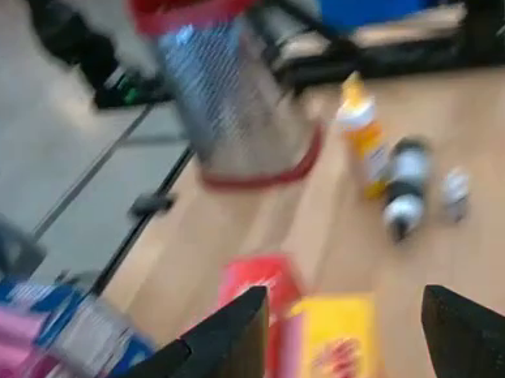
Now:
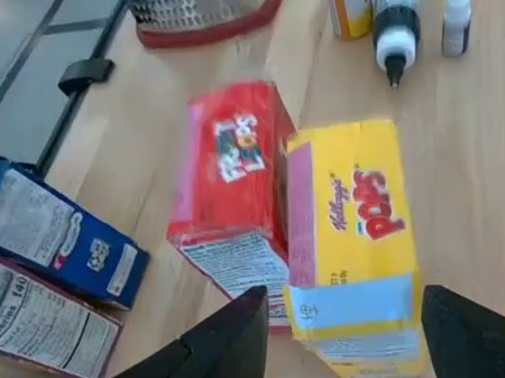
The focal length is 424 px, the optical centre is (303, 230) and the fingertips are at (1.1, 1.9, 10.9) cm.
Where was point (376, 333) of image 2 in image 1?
out of view
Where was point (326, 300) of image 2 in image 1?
out of view
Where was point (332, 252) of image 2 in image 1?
out of view
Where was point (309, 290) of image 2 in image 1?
out of view
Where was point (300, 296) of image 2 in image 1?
out of view
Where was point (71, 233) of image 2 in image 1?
[119, 349]
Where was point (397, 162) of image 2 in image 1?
[366, 334]
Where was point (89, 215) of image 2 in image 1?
[136, 334]
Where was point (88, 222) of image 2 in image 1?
[132, 340]
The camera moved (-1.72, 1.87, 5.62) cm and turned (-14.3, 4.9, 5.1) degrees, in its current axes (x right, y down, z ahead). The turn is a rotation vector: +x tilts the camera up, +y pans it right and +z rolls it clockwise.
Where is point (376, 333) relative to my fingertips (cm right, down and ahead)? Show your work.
Same point in image 1: out of view, so can't triangulate
Depth ~ 12.5 cm
Right of the camera = (x - centre x) * depth / focal length = (376 - 303) * 12.5 / 424 = 2.2 cm
Down from the camera = (y - centre y) * depth / focal length = (333 - 230) * 12.5 / 424 = 3.0 cm
From the fingertips = (right, down, depth) - fingertips = (2.2, 3.0, 12.5) - (1.1, 1.9, 10.9) = (1.1, 1.1, 1.6) cm
Is that point where the fingertips would close? maybe
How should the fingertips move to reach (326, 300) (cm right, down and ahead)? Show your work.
Same point in image 1: out of view, so can't triangulate
Depth ~ 12.0 cm
Right of the camera = (x - centre x) * depth / focal length = (326 - 303) * 12.0 / 424 = 0.7 cm
Down from the camera = (y - centre y) * depth / focal length = (300 - 230) * 12.0 / 424 = 2.0 cm
From the fingertips = (right, down, depth) - fingertips = (0.7, 2.0, 12.0) - (1.1, 1.9, 10.9) = (-0.4, 0.1, 1.1) cm
Is that point where the fingertips would close? maybe
